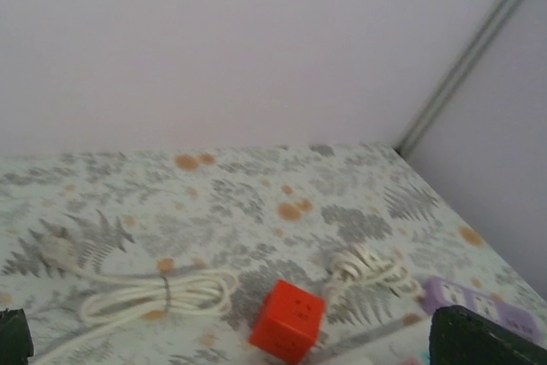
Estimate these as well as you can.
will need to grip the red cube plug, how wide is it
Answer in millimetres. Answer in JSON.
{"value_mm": 63}
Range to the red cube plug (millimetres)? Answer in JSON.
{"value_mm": 451}
